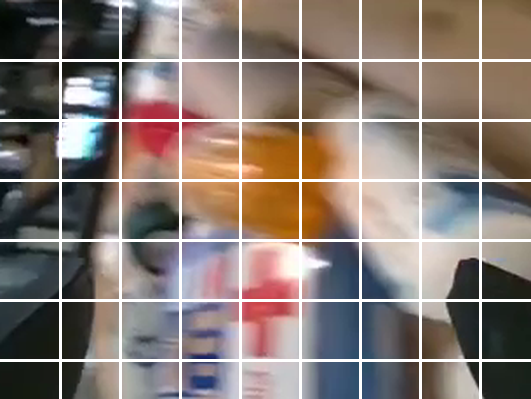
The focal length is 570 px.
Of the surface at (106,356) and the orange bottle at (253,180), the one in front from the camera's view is the orange bottle at (253,180).
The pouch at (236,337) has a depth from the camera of 9.5 inches.
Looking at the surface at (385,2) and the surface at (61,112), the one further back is the surface at (61,112).
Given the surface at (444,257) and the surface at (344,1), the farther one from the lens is the surface at (344,1).
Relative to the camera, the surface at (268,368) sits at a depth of 8.6 inches.
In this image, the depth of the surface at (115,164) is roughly 28.0 inches.
